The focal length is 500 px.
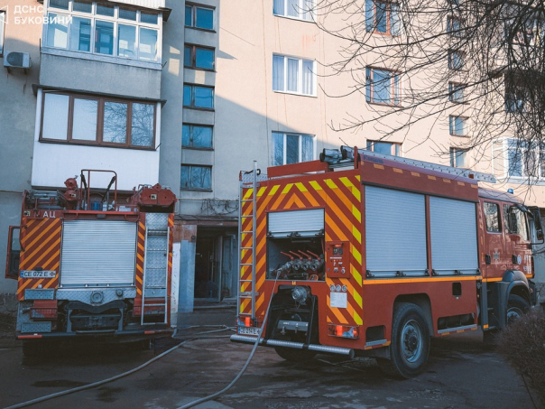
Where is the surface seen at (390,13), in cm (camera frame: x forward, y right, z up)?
(641, 152, 246)

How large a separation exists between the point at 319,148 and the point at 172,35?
274 inches

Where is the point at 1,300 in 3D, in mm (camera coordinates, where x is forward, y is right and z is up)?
(15232, -8079, -2852)

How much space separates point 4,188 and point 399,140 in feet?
48.4

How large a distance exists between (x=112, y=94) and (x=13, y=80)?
3.25 meters

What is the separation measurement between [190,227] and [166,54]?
6295 millimetres

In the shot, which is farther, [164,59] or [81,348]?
[164,59]

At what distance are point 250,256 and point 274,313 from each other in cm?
105

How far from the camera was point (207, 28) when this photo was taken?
1929cm

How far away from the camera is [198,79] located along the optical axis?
18.7 m

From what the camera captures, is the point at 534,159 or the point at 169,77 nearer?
the point at 534,159

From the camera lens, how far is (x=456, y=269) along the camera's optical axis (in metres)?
8.55

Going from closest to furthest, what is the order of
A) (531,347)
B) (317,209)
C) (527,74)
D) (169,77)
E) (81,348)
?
(531,347), (527,74), (317,209), (81,348), (169,77)

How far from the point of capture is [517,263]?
1021cm

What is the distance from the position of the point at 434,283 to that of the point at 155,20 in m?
13.7

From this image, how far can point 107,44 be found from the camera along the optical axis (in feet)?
54.4

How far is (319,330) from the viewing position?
22.9 ft

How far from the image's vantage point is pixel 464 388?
21.9 feet

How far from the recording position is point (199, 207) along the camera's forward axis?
60.0ft

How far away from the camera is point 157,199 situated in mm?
9686

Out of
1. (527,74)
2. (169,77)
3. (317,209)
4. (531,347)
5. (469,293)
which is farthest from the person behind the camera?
(169,77)

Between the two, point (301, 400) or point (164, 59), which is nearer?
point (301, 400)

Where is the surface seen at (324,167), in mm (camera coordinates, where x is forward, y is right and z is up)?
(7568, 786, 560)
